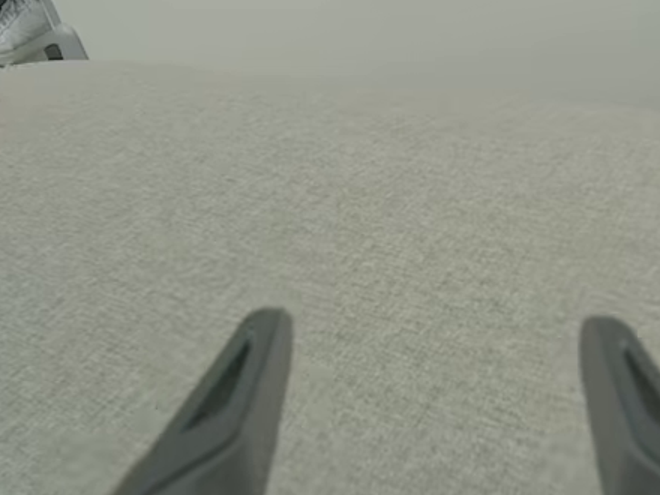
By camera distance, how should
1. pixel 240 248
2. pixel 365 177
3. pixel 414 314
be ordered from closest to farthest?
pixel 414 314 → pixel 240 248 → pixel 365 177

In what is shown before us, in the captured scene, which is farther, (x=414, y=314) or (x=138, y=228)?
(x=138, y=228)

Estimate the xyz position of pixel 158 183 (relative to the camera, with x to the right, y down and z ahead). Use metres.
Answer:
(-0.071, -0.026, 0.325)

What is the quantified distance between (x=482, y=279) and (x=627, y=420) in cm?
13.7

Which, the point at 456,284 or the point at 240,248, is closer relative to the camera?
the point at 456,284

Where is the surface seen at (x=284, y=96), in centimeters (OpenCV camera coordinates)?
(-2.3, -8.1, 40.8)

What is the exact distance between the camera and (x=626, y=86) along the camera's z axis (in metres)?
0.582

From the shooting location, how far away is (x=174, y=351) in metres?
0.224

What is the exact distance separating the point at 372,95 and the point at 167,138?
10.6cm

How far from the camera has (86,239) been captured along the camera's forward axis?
29.4 centimetres

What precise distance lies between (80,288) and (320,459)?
0.414 feet

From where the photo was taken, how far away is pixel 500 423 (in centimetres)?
17.1

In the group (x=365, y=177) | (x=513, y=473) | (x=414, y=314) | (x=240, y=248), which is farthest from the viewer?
(x=365, y=177)

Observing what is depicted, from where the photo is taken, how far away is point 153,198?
31.2 centimetres

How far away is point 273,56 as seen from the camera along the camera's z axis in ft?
2.754

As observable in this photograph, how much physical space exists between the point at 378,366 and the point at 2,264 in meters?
0.167

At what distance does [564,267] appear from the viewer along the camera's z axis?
0.706ft

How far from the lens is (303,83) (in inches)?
16.86

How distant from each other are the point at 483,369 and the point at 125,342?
0.112 metres

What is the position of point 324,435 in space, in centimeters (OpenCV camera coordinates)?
(-0.1, 4.7, 18.2)

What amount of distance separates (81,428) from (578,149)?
203mm

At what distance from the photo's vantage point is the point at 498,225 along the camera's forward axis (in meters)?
0.244
